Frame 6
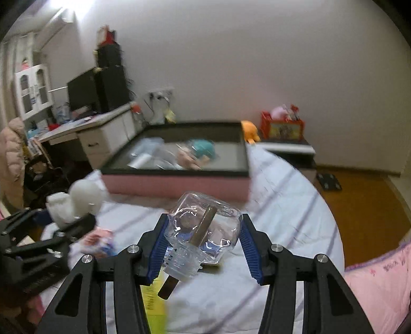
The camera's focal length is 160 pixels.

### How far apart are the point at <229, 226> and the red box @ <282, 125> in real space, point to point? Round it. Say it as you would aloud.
forty-seven inches

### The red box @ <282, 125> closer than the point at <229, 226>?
no

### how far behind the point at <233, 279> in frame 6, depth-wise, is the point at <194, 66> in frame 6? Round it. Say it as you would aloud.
thirty-nine inches

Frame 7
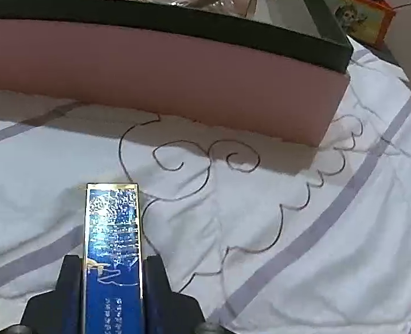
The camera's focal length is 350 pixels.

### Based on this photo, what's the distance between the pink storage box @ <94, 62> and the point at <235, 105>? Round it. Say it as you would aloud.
three inches

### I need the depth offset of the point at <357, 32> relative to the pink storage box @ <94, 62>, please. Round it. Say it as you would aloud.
thirty-six inches

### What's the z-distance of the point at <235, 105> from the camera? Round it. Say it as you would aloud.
seven inches

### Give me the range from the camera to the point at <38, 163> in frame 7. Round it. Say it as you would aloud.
six inches

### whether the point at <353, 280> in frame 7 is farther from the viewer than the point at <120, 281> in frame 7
yes

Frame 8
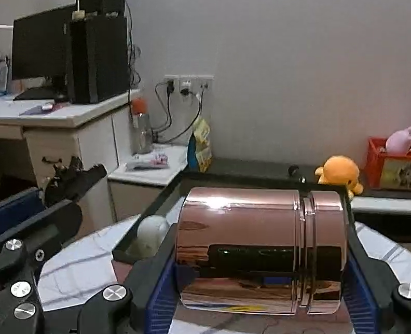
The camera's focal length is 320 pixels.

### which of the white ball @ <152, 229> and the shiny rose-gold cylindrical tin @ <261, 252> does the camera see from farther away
the white ball

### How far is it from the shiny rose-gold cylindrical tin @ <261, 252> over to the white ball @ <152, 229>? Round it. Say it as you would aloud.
twelve inches

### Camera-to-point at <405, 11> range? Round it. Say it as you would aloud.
forty-one inches

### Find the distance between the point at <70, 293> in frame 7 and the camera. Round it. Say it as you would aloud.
three inches

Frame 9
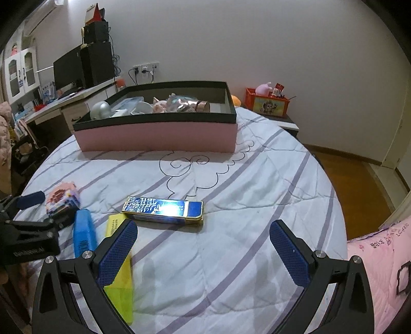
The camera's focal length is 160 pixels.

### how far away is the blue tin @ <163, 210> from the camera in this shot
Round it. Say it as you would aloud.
five inches

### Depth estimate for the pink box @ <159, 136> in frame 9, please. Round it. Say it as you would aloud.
eight inches

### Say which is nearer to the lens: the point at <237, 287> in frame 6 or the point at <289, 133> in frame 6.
the point at <237, 287> in frame 6

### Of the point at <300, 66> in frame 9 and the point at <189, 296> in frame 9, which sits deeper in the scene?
the point at <300, 66> in frame 9

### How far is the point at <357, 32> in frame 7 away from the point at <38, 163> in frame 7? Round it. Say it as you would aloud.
forty-seven inches

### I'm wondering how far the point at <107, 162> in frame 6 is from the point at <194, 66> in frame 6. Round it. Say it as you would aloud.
forty-six inches

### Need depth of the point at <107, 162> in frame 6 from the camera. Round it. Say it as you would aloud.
twelve inches

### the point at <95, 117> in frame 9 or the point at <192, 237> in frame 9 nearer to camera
the point at <192, 237> in frame 9

